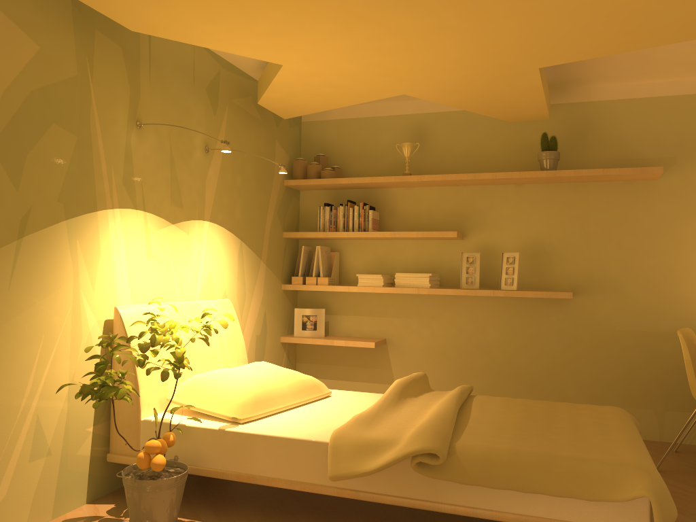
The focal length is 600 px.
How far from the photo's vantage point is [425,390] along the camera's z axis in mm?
3321

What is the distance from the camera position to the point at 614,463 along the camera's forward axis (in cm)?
210

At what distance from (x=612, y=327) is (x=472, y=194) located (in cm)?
134

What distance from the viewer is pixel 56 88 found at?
2534mm

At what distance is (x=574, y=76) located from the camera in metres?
3.98

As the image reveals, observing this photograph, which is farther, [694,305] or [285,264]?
[285,264]

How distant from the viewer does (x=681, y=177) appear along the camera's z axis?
3991 millimetres

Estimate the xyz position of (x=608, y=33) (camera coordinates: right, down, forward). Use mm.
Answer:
(1155, -1008, 2671)

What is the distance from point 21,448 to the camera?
239 centimetres

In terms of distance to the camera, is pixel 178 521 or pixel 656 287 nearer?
pixel 178 521

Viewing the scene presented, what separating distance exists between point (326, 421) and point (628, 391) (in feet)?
7.77

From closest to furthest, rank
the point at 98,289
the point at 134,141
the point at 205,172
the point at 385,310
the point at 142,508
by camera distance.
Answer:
the point at 142,508 → the point at 98,289 → the point at 134,141 → the point at 205,172 → the point at 385,310

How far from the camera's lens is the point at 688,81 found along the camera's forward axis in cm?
399

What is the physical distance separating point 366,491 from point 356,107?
320cm

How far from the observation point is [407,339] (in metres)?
4.58

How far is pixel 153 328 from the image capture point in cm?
257

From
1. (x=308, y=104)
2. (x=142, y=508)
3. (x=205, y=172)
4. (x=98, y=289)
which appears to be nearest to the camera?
(x=142, y=508)

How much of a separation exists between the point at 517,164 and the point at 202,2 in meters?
2.65

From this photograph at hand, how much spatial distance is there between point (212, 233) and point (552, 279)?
2356 millimetres

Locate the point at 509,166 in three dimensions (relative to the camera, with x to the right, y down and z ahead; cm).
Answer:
(117, -68, 436)

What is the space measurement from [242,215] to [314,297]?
1.10m

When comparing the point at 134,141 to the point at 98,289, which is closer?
the point at 98,289

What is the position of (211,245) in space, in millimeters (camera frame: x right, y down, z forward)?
(-831, -93, 3677)
